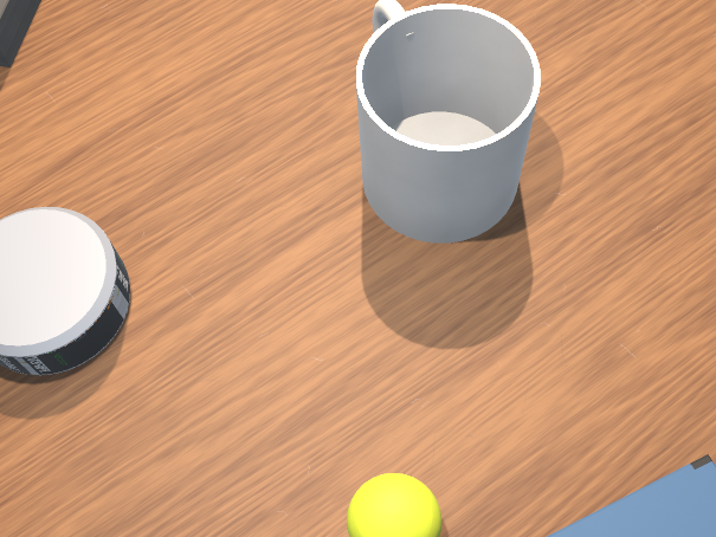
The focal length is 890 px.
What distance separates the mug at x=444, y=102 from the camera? Roughly 51.3 cm.
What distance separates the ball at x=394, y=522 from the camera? Roughly 38.0 cm.
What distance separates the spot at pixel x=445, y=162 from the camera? Roughly 41.7 cm.
